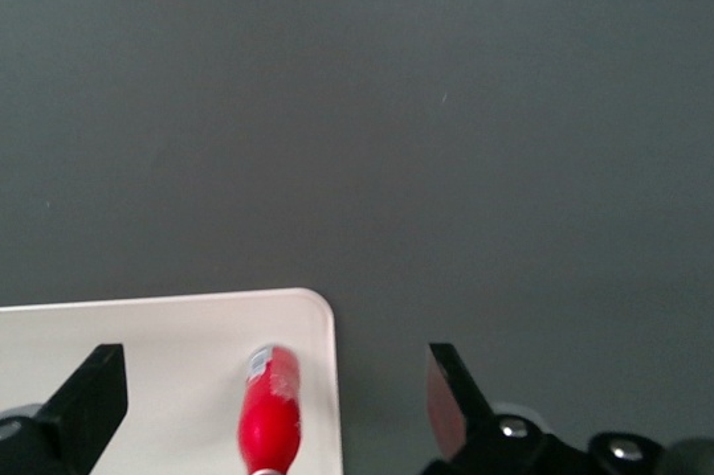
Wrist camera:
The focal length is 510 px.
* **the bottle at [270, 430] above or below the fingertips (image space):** below
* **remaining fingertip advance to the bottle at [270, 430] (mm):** 196
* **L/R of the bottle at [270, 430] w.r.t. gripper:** left
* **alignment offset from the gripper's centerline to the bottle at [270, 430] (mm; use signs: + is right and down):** [-15, 157]
